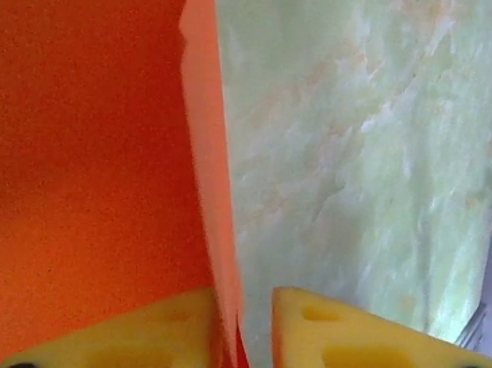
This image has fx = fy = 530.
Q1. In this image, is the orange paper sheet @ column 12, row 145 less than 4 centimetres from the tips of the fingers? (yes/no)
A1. no

